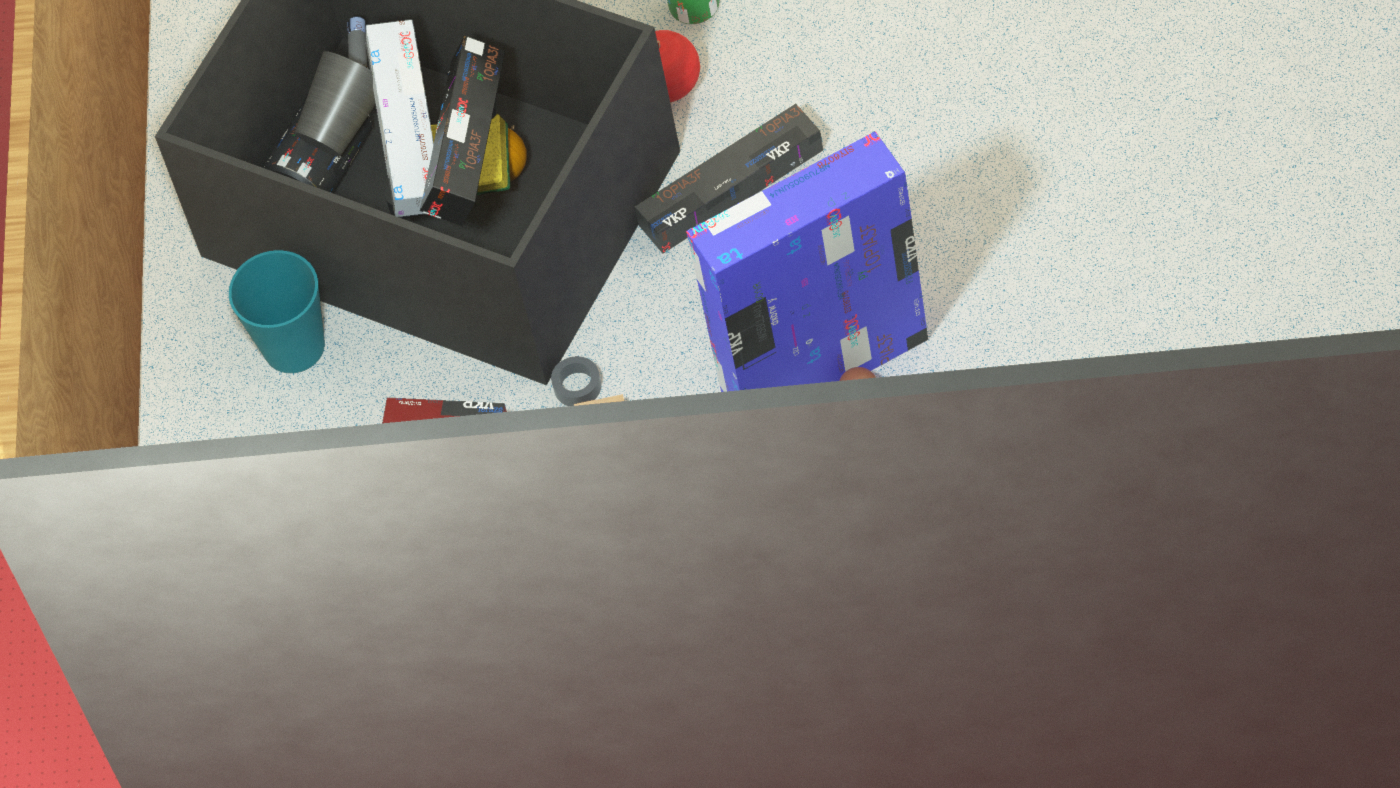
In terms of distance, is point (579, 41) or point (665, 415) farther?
point (579, 41)

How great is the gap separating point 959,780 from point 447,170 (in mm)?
771

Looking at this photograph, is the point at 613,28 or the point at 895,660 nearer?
the point at 895,660

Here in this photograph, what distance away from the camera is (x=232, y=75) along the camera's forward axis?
4.602 metres

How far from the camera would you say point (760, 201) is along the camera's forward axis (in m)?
4.291

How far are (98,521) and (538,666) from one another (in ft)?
1.554

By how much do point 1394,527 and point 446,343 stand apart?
102.7 cm

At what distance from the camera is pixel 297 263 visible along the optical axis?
4.558 m

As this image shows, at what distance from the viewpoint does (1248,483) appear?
13.098 ft

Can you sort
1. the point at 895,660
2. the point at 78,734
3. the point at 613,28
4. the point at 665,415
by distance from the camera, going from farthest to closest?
the point at 78,734, the point at 613,28, the point at 895,660, the point at 665,415

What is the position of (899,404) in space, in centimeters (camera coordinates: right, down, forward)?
(16.7, 0.9, 385.4)

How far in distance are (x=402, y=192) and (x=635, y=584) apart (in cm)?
60.0

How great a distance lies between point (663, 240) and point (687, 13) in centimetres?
27.6

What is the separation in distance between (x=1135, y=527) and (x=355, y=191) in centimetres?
104.0

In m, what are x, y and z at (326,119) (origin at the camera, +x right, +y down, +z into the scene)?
(-0.373, -0.274, 4.608)

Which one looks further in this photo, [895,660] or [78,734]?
[78,734]

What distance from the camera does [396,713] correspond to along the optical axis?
169.29 inches

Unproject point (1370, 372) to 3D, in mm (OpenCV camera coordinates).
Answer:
(558, -18, 3840)

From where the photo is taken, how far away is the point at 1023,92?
4684 mm

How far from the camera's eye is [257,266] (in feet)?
14.973

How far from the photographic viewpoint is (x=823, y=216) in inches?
168.35

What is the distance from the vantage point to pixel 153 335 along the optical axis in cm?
465.4

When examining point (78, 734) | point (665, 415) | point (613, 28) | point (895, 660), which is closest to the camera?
point (665, 415)
